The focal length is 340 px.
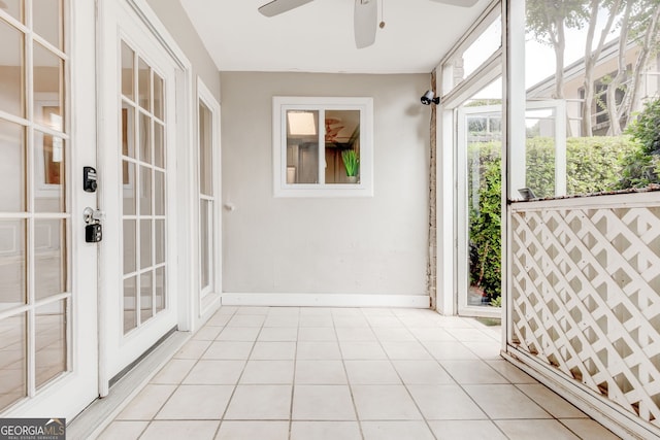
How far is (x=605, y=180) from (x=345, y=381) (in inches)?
72.4

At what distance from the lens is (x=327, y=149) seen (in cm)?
379

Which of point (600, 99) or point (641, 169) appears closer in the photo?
point (641, 169)

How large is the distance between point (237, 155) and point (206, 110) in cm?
54

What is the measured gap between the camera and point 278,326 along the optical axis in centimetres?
309

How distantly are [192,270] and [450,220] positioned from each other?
2.44 m

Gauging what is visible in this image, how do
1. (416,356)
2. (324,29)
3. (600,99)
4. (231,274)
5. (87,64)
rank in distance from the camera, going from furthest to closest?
(231,274) > (324,29) > (416,356) > (600,99) > (87,64)

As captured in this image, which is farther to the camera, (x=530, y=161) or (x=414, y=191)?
(x=414, y=191)

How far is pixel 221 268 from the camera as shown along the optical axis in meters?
3.72

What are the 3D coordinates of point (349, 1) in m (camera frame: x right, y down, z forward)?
(0.14, -1.61, 2.53)

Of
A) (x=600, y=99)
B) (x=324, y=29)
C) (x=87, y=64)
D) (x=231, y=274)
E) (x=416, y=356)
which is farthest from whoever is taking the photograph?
(x=231, y=274)

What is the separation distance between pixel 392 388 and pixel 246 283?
223cm

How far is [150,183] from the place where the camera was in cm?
230

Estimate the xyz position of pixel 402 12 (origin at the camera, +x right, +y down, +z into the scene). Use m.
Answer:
(0.56, -1.60, 2.67)

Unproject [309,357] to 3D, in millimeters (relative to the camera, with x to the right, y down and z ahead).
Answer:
(-139, 950, 2385)

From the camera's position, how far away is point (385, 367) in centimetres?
223

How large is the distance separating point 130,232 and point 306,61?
244 cm

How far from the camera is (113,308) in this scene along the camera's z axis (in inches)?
69.6

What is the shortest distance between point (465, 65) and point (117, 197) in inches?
120

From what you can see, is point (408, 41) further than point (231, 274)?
No

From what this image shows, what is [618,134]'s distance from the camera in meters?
1.79

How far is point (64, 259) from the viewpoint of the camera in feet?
4.78

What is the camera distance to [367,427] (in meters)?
1.58
